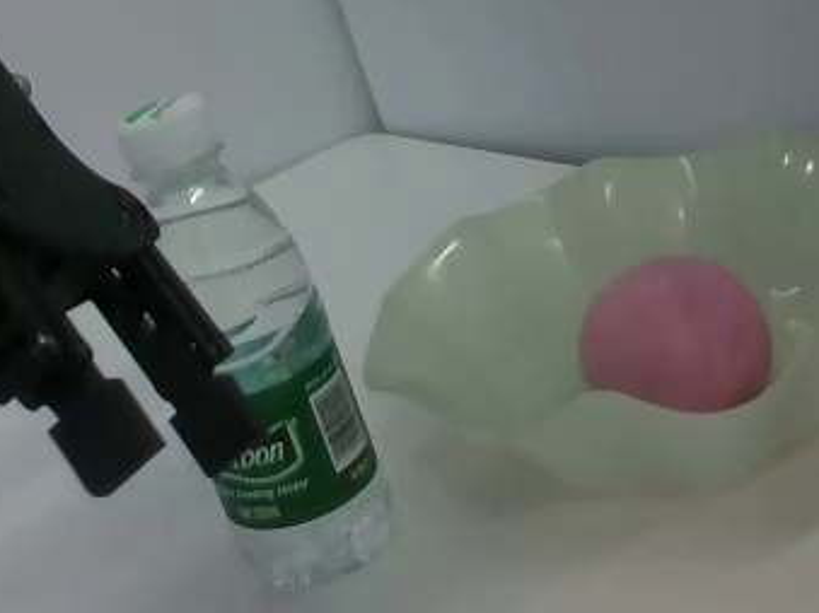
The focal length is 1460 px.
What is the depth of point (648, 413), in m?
0.45
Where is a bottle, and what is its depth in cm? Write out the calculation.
Position in the image: (308, 503)
Opposite edges: (164, 102), (333, 575)
Size in the image = √((333 - 164)² + (575 - 102)²) = 502 px
Actual size ≈ 17.7 cm
Depth = focal length × actual size / size in the image = 1460 × 17.7 / 502 = 51.5 cm
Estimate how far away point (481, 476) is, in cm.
54.8
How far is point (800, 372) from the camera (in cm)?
45.8
